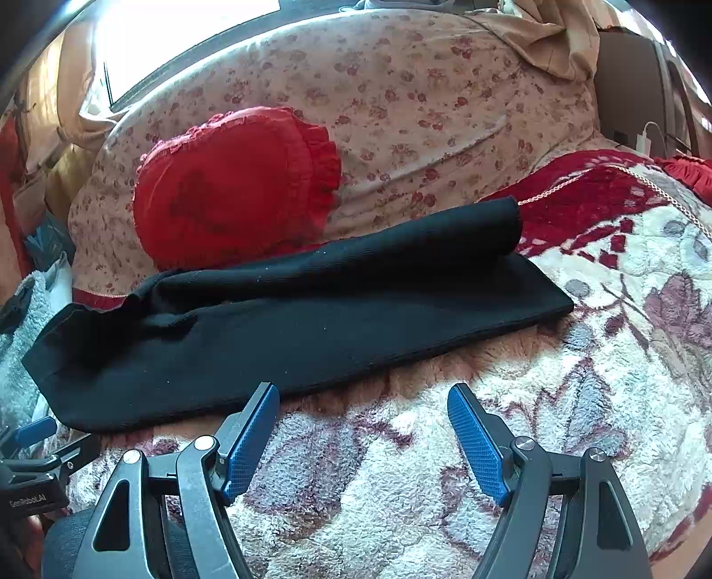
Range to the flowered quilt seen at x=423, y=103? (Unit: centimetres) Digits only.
42.5
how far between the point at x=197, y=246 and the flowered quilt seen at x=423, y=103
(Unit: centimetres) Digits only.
51.5
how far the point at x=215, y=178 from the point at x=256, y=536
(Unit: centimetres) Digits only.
44.7
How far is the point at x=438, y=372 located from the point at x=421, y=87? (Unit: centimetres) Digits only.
56.5
